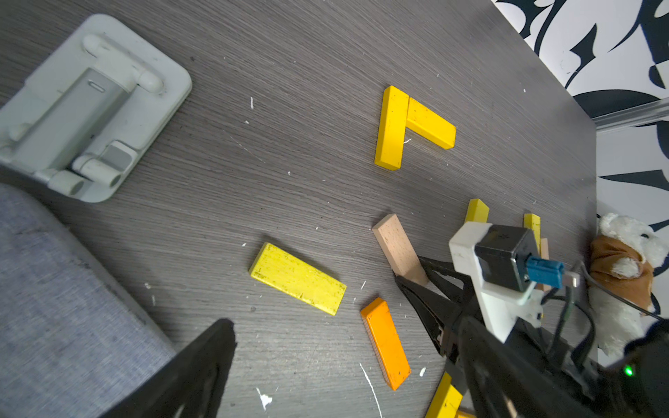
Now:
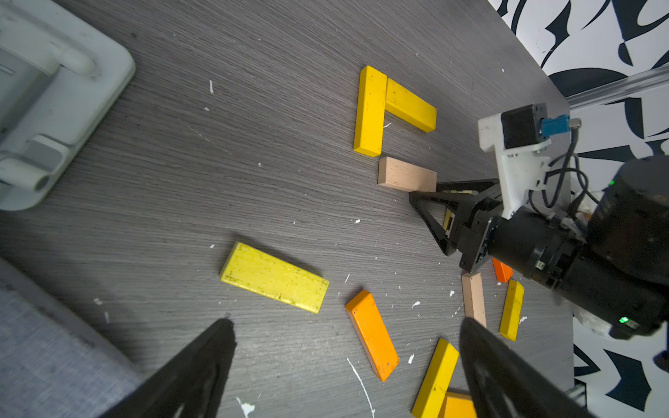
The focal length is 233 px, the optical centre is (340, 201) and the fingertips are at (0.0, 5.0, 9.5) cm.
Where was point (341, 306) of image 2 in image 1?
[356, 311]
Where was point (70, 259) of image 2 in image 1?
[129, 247]
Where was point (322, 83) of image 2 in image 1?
[348, 101]
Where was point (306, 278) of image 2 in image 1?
[326, 281]
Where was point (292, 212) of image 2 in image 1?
[316, 218]
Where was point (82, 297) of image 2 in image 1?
[136, 281]
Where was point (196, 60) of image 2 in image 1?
[241, 80]
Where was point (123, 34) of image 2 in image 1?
[184, 58]
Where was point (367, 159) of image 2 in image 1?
[386, 172]
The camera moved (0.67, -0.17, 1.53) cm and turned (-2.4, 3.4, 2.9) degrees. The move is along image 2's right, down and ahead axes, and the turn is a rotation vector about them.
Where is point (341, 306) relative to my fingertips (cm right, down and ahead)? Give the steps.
Match in image 1: (356, 311)
Lens distortion: small
Without the rotation = (356, 311) rotated by (2.4, -3.4, -2.9) degrees = (347, 298)
Parallax in y = 298 - 306 = -8 px, too small to triangulate
Depth ≈ 23.7 cm
Right of the camera ≈ 0.1 cm
Down from the camera ≈ 10.0 cm
From the fingertips = (right, down, depth) - fingertips = (0.1, 10.0, 23.7) - (0.0, 5.0, 9.5) = (0.1, 5.0, 14.2) cm
Would closing now pinch that exact spot? no
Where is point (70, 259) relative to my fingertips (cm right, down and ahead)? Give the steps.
Match in image 1: (129, 247)
Lens distortion: small
Without the rotation = (129, 247) rotated by (2.4, -3.4, -2.9) degrees = (107, 251)
Parallax in x = 107 - 70 = 37 px
Pixels from centre = 107 - 340 = -233 px
Depth = (focal length * move right - pixels from centre * move ahead) / parallax = (233 * 0.67 - (-233) * 1.53) / 37 = (156.11 - (-356.49)) / 37 = 512.6 / 37 = 13.9 cm
Right of the camera = (x - centre x) * depth / focal length = (70 - 340) * 13.9 / 233 = -16.1 cm
Down from the camera = (y - centre y) * depth / focal length = (259 - 201) * 13.9 / 233 = 3.5 cm
From the fingertips = (right, down, depth) - fingertips = (-16.1, 3.5, 13.9) - (0.0, 5.0, 9.5) = (-16.1, -1.5, 4.4) cm
Would closing now pinch that exact spot? no
